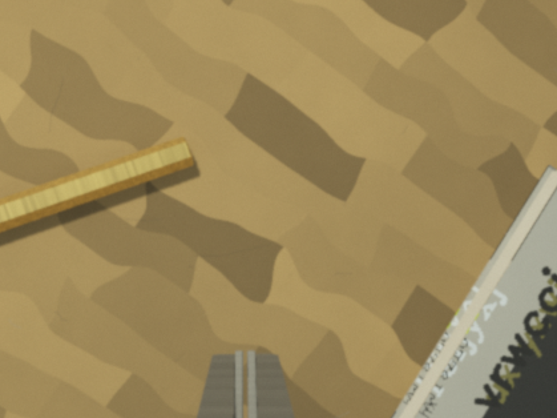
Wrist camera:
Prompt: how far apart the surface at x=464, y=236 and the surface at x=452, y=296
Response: ~0.021 metres

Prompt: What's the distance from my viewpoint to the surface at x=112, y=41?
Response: ~0.246 metres

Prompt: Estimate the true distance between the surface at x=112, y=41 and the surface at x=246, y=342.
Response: ~0.107 metres

